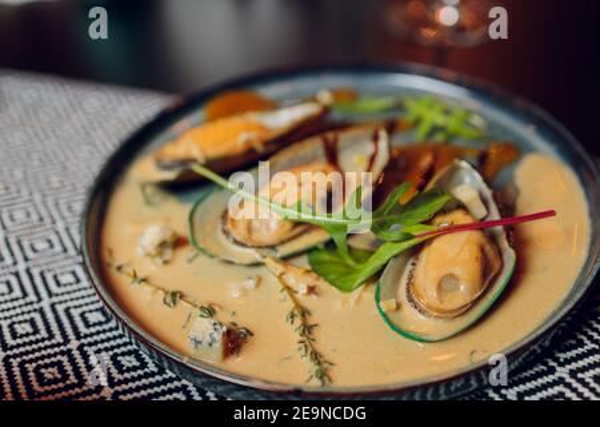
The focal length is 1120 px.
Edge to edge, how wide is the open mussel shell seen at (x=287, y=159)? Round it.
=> About 5 cm
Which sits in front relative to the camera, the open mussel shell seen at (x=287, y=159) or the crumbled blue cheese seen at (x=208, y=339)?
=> The crumbled blue cheese
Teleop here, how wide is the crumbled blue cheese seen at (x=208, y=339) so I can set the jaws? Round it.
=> About 2 cm
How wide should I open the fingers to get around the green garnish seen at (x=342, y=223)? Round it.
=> About 4 cm
